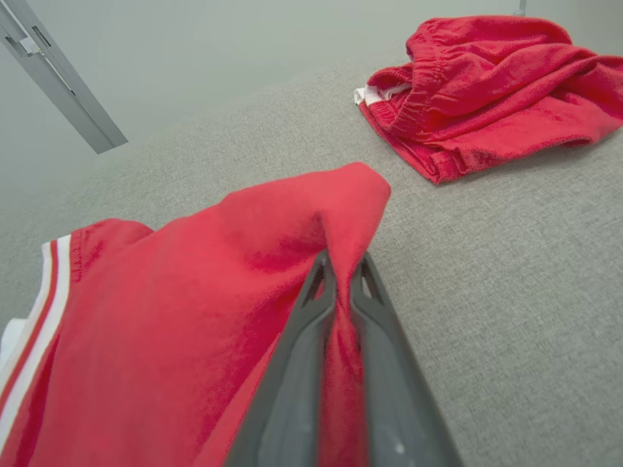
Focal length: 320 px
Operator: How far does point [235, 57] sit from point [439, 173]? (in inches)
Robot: Around 23.4 in.
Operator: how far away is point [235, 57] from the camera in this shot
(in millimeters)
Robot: I'd estimate 647 mm.
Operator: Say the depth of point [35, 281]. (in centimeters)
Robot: Around 24.2 cm.
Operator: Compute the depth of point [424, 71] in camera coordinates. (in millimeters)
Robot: About 197 mm from the camera.
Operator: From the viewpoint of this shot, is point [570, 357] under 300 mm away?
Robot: Yes.
